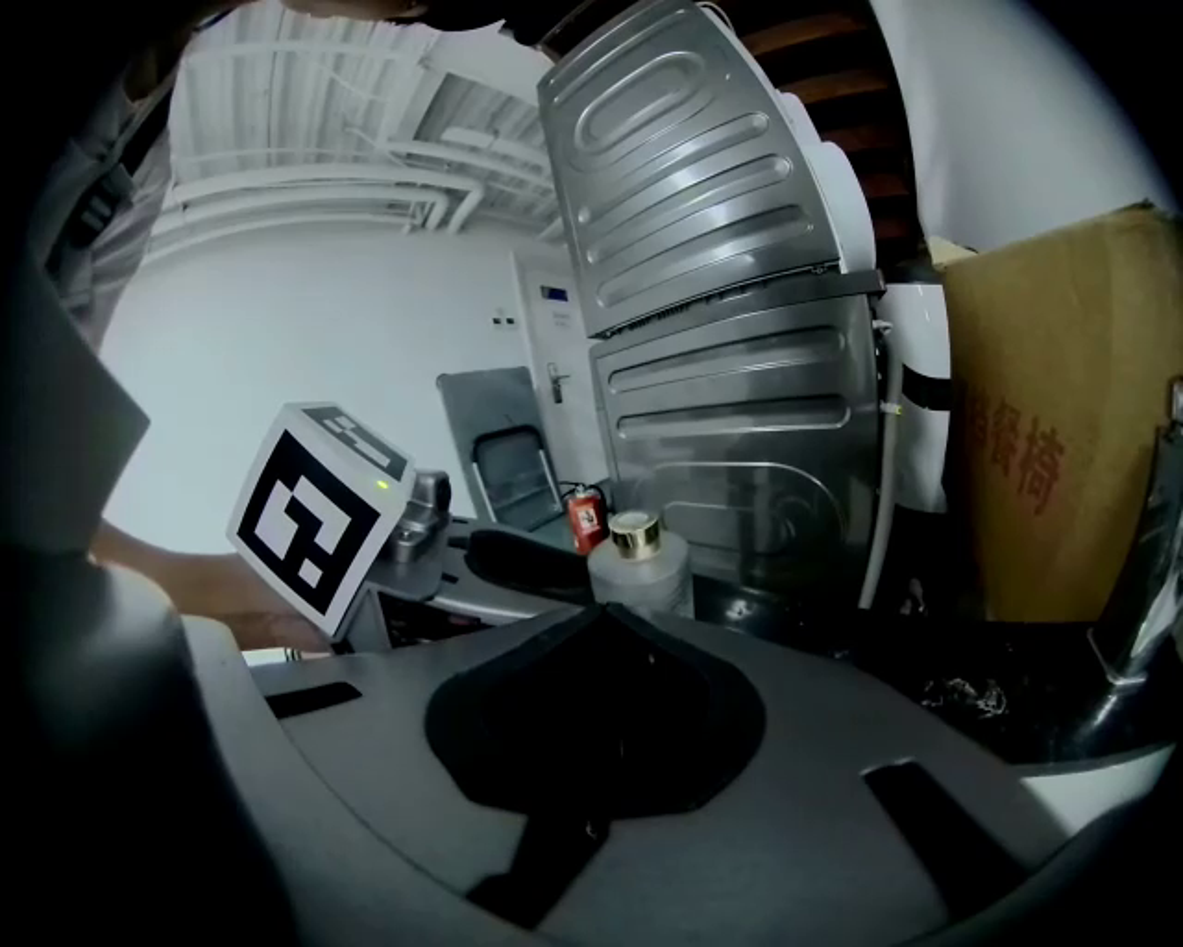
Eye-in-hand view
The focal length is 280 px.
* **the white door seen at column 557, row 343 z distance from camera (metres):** 2.188
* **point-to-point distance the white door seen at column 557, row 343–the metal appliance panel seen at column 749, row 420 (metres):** 2.135
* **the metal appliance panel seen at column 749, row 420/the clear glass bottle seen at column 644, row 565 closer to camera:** clear glass bottle
